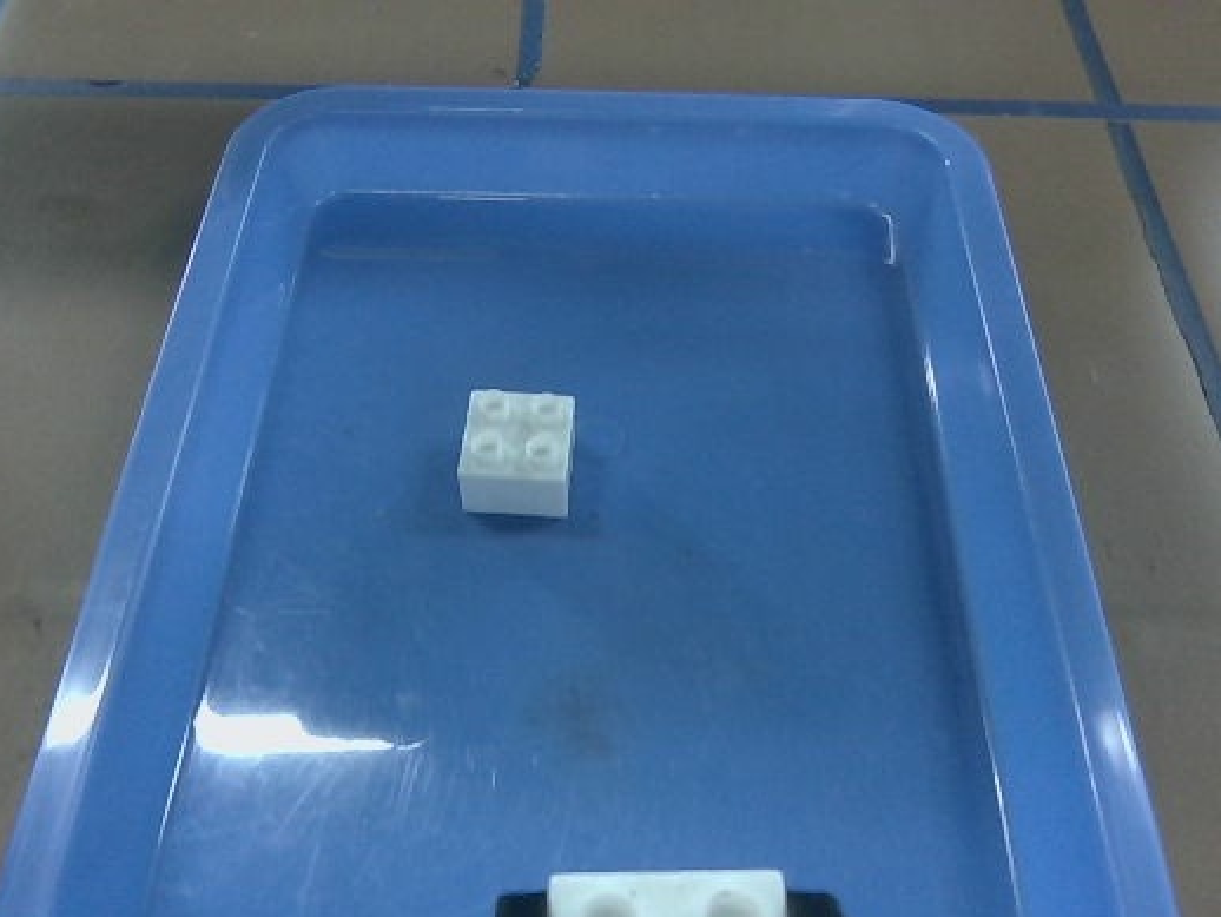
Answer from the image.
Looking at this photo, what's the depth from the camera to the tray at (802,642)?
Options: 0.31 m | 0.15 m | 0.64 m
0.31 m
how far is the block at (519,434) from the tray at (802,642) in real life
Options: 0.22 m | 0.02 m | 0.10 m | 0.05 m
0.10 m
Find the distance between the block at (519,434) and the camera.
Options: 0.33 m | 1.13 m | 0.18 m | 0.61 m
0.33 m
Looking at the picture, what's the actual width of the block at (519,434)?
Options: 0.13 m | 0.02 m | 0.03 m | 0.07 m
0.03 m
